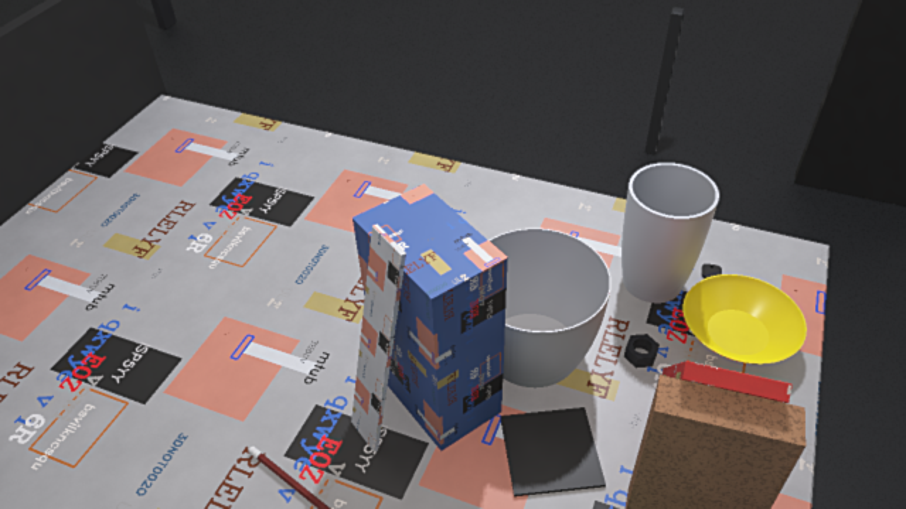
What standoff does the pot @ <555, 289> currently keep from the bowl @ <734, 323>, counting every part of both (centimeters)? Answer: 10 cm
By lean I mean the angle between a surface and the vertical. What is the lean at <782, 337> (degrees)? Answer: 53 degrees
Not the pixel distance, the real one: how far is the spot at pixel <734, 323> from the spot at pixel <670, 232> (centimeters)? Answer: 14 cm
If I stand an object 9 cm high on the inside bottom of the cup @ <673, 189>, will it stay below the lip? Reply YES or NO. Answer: YES
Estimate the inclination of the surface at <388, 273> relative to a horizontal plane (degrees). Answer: 78 degrees
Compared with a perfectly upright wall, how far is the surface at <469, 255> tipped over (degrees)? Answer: 90 degrees
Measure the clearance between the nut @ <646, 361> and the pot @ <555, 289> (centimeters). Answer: 4 cm
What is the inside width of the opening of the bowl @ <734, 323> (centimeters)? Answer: 12 cm
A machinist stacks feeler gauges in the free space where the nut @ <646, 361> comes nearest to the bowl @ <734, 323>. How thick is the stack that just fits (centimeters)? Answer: 4 cm
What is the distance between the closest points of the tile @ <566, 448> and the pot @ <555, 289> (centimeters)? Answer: 3 cm
